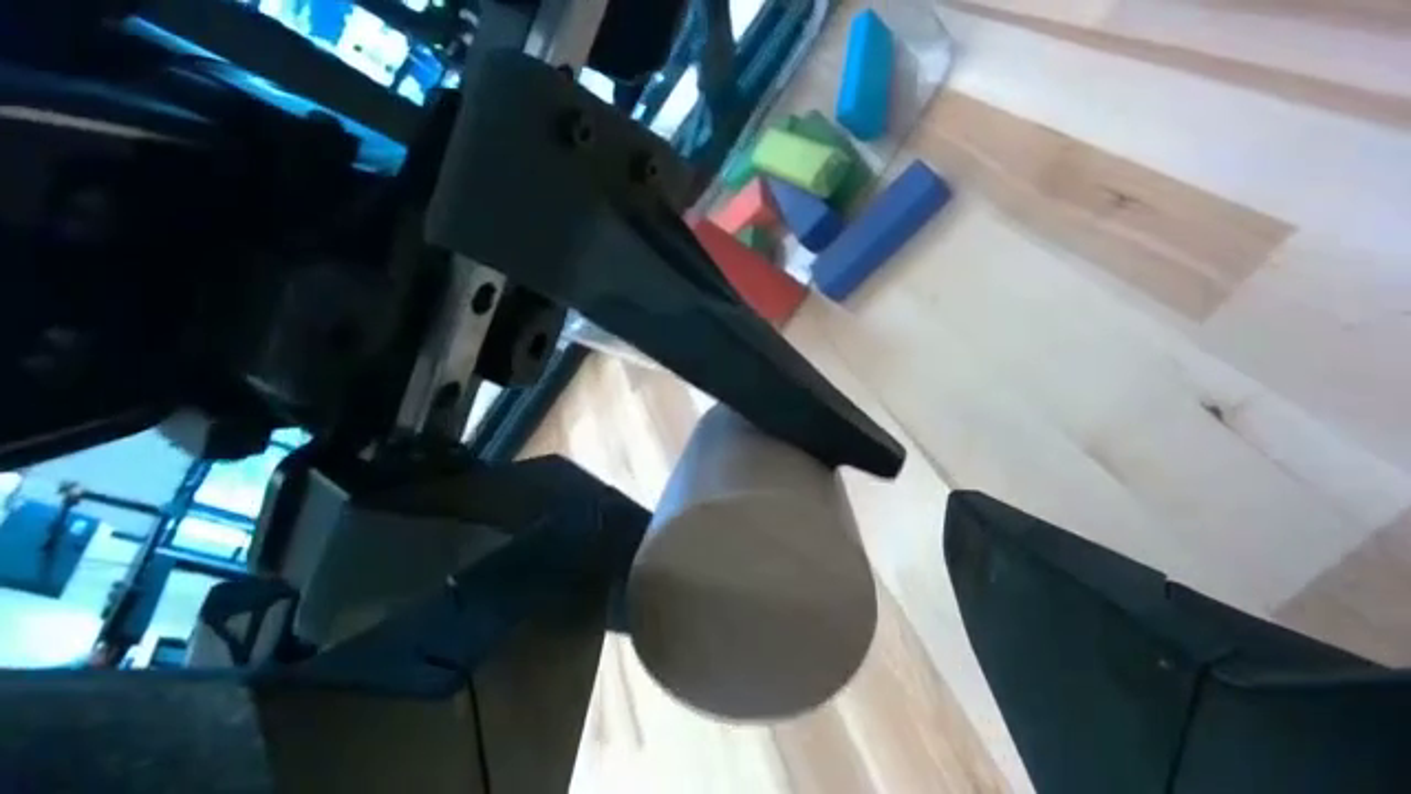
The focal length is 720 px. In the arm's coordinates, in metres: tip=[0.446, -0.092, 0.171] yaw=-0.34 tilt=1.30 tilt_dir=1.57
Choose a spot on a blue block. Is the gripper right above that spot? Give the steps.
Blue block: at (913, 197)
Where the gripper would land: (778, 529)
Offset right in the picture: about -0.005 m (measured in the arm's xy plane; from this camera angle, the point appears right of the landing spot)
Offset up in the picture: about 0.241 m
Picture right, in the arm's axes = (cos(yaw), sin(yaw)) = (cos(-0.34), sin(-0.34)) = (0.943, -0.333)
Picture up, in the arm's axes = (-sin(yaw), cos(yaw)) = (0.333, 0.943)
Move = offset right * picture right + offset up * picture up = -0.005 * (0.943, -0.333) + 0.241 * (0.333, 0.943) = (0.076, 0.229) m
New position = tip + move = (0.446, -0.092) + (0.076, 0.229) = (0.522, 0.137) m
Length of the move = sqrt(0.076^2 + 0.229^2) = 0.241 m
Lined up (within 0.02 m)? 0.241 >= 0.02, so no
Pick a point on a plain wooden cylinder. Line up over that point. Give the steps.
Plain wooden cylinder: at (752, 592)
Where the gripper would land: (778, 529)
Offset right in the picture: about 0.010 m (measured in the arm's xy plane; from this camera angle, the point appears left of the landing spot)
Offset up in the picture: about -0.021 m
Picture right, in the arm's axes = (cos(yaw), sin(yaw)) = (cos(-0.34), sin(-0.34)) = (0.943, -0.333)
Picture up, in the arm's axes = (-sin(yaw), cos(yaw)) = (0.333, 0.943)
Move = offset right * picture right + offset up * picture up = 0.010 * (0.943, -0.333) + (-0.021) * (0.333, 0.943) = (0.002, -0.023) m
New position = tip + move = (0.446, -0.092) + (0.002, -0.023) = (0.448, -0.115) m
Length of the move = sqrt(0.002^2 + (-0.023)^2) = 0.023 m
Lined up before moving (within 0.02 m)? 0.023 >= 0.02, so no
